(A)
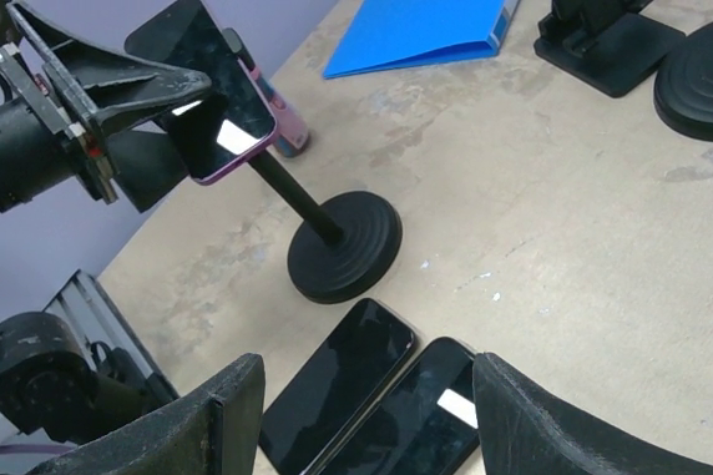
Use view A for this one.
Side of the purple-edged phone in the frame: left.
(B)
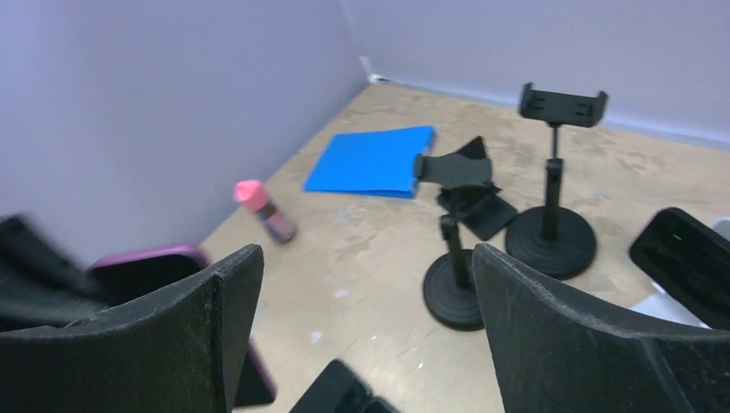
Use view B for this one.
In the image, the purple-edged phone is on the left.
